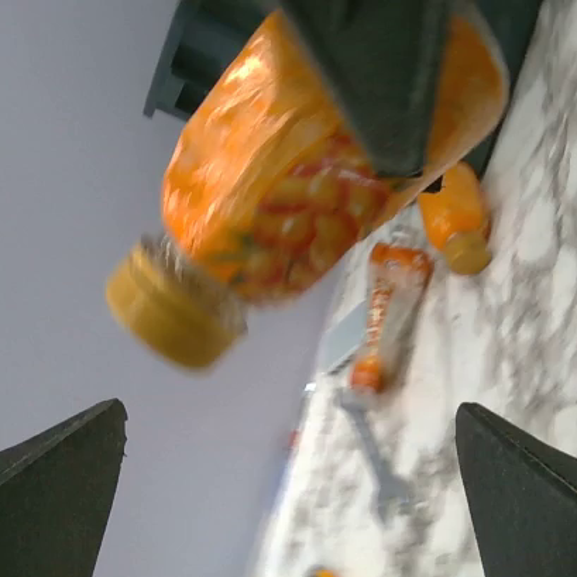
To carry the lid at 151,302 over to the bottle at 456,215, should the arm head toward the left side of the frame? no
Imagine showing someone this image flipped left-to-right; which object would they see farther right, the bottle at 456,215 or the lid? the lid
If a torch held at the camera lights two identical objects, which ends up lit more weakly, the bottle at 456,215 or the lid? the bottle
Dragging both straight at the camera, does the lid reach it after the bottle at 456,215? no
